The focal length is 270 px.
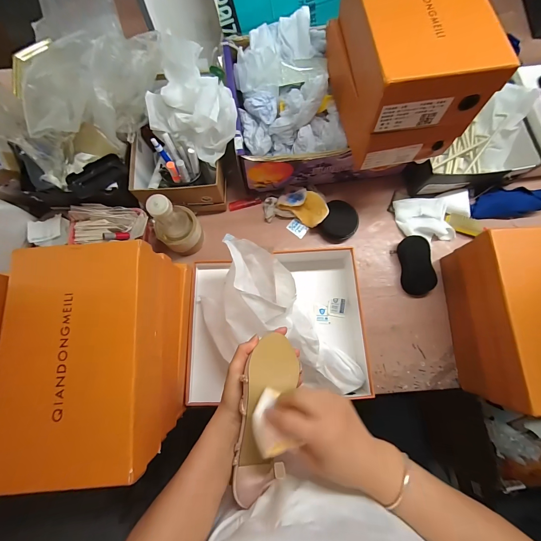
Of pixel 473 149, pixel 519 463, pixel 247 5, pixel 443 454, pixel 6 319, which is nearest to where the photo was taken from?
pixel 6 319

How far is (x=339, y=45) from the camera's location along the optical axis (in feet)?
1.665

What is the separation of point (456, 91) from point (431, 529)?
524mm

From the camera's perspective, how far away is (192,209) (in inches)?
24.78

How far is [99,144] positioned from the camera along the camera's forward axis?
57.9 centimetres

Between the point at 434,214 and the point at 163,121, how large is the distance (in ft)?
2.045

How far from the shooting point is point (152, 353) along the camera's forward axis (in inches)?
15.07

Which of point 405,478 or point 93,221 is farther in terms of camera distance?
point 93,221

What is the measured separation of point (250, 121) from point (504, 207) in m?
0.609

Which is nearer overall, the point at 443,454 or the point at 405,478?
the point at 405,478

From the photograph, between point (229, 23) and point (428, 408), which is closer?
point (229, 23)

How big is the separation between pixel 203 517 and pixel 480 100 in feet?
2.131

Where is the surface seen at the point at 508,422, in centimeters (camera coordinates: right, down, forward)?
(77.1, 49.1, 88.2)

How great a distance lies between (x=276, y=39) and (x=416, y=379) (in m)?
0.776

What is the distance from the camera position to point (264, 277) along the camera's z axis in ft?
1.766

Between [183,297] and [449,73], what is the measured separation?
53.3cm

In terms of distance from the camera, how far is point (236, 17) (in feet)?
1.872

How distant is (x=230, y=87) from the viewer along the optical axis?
56.9cm

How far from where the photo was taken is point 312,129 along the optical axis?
0.567m

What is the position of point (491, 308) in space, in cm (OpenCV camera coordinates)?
(37.6, 6.4, 46.4)

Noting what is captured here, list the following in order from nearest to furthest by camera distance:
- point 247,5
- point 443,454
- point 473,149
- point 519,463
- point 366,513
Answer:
point 366,513
point 247,5
point 473,149
point 519,463
point 443,454

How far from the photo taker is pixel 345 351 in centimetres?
58.0

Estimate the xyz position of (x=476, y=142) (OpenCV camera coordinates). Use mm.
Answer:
(490, -304, 648)
